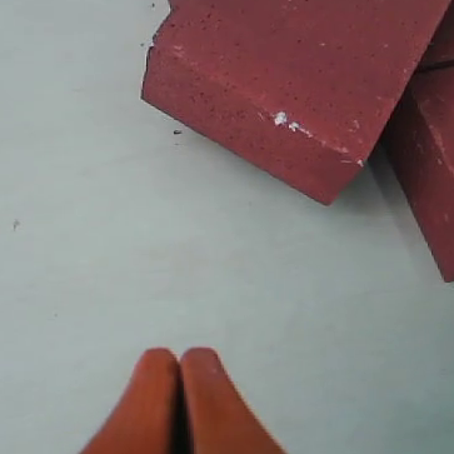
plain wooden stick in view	NO.
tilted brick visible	YES.
